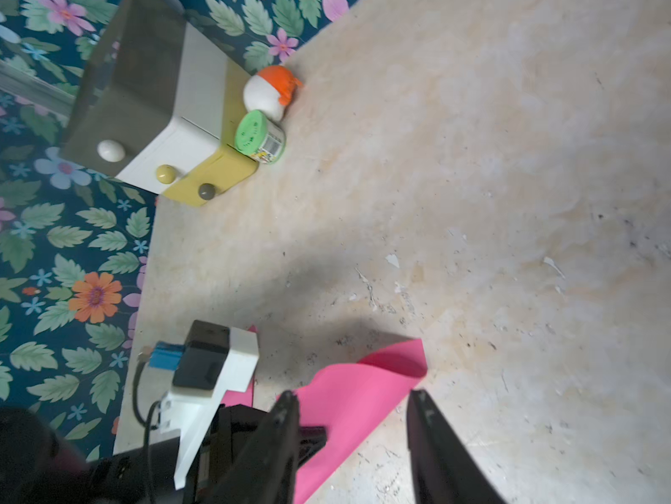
- forward distance from fingertips along the tool axis to the pink paper near (x=353, y=393): 10 cm
